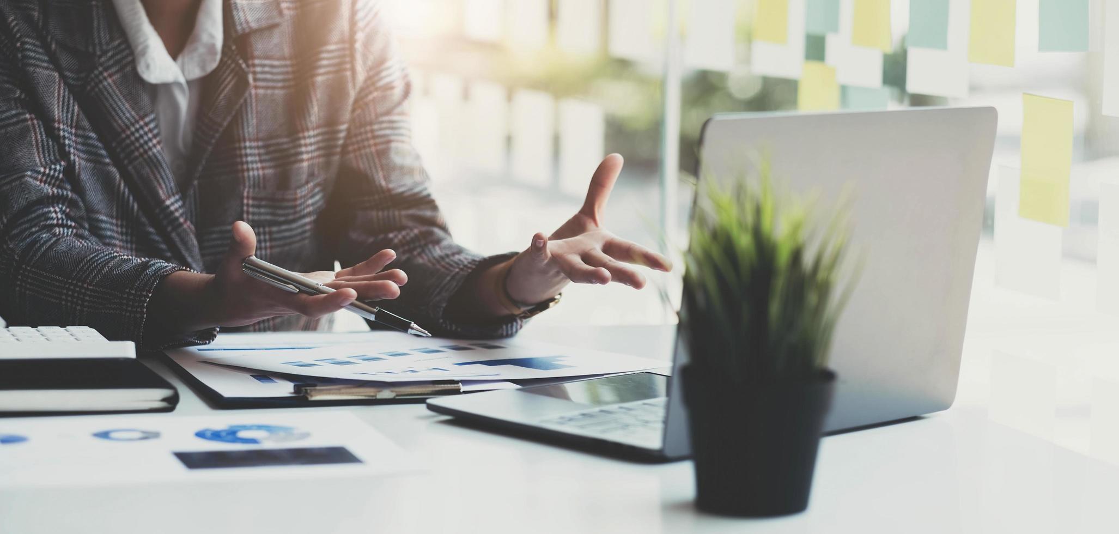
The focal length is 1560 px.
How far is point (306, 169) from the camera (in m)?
1.428
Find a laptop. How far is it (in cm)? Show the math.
Pixel: (880, 314)
Opposite edges: (517, 435), (991, 148)
Apparent size = √((991 - 517)² + (435 - 148)²) = 554 px
True size ≈ 30.5 cm
Depth = focal length · true size / apparent size = 1560 · 30.5 / 554 = 85.9 cm
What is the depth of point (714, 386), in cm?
72.7
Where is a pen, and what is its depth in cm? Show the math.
Pixel: (317, 288)
Opposite edges: (241, 263), (429, 335)
Apparent size = √((429 - 241)² + (335 - 263)²) = 201 px
True size ≈ 13.2 cm
Depth = focal length · true size / apparent size = 1560 · 13.2 / 201 = 102.4 cm
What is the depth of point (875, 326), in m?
0.845
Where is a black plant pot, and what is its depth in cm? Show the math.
Pixel: (754, 441)
Opposite edges: (741, 515), (764, 383)
Apparent size = √((764 - 741)² + (515 - 383)²) = 134 px
True size ≈ 6.3 cm
Depth = focal length · true size / apparent size = 1560 · 6.3 / 134 = 73.3 cm
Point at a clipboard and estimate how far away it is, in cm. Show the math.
Pixel: (311, 393)
Opposite edges: (163, 364), (459, 393)
Apparent size = √((459 - 163)² + (393 - 364)²) = 297 px
True size ≈ 17.9 cm
Depth = focal length · true size / apparent size = 1560 · 17.9 / 297 = 94.0 cm
